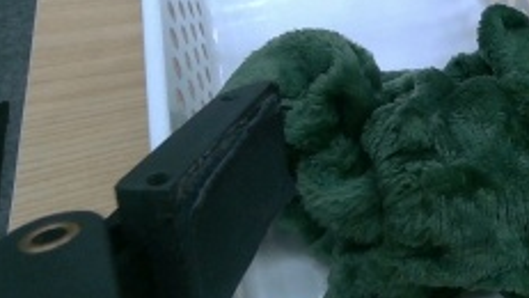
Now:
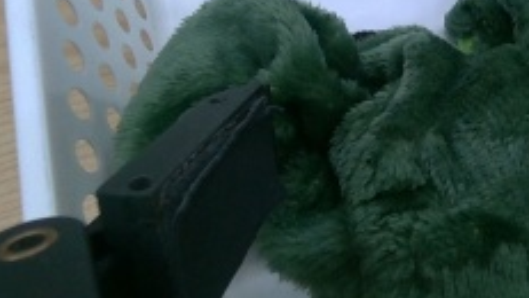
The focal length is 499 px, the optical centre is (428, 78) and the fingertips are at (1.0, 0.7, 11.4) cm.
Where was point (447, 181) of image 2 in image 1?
[444, 148]
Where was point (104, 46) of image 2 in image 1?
[178, 76]
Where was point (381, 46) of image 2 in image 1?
[395, 79]
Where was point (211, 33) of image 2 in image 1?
[277, 58]
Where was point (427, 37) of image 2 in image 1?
[431, 68]
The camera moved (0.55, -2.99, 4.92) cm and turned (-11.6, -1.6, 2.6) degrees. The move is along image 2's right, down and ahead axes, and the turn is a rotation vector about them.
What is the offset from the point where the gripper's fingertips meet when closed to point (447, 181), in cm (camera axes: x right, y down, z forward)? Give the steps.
In image 1: (444, 148)
Lens distortion: small
Without the rotation = (444, 148) rotated by (11.6, 1.6, -2.6) degrees = (459, 45)
Parallax in y = 45 - 181 = -136 px
Pixels from centre = 45 - 78 = -33 px
Depth = (focal length * move down - pixels from centre * move ahead) / parallax = (499 * (-2.99) - (-33) * 4.92) / (-136) = (-1492.01 - (-162.36)) / (-136) = -1329.65 / (-136) = 9.8 cm
Right of the camera = (x - centre x) * depth / focal length = (447 - 428) * 9.8 / 499 = 0.4 cm
Down from the camera = (y - centre y) * depth / focal length = (181 - 78) * 9.8 / 499 = 2.0 cm
Offset = (right, down, depth) - fingertips = (0.4, 2.0, 9.8) - (1.0, 0.7, 11.4) = (-0.6, 1.3, -1.6) cm
Between the fingers? yes
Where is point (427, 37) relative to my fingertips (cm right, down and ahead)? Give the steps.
In image 1: (431, 68)
Lens distortion: small
Without the rotation = (431, 68) rotated by (11.6, 1.6, -2.6) degrees = (442, -35)
Parallax in y = -35 - 37 = -72 px
Pixels from centre = -35 - 78 = -113 px
Depth = (focal length * move down - pixels from centre * move ahead) / parallax = (499 * (-2.99) - (-113) * 4.92) / (-72) = (-1492.01 - (-555.96)) / (-72) = -936.05 / (-72) = 13.0 cm
Right of the camera = (x - centre x) * depth / focal length = (427 - 428) * 13.0 / 499 = 0.0 cm
Down from the camera = (y - centre y) * depth / focal length = (37 - 78) * 13.0 / 499 = -1.1 cm
Offset = (right, down, depth) - fingertips = (0.0, -1.1, 13.0) - (1.0, 0.7, 11.4) = (-1.0, -1.8, 1.6) cm
Between the fingers? no
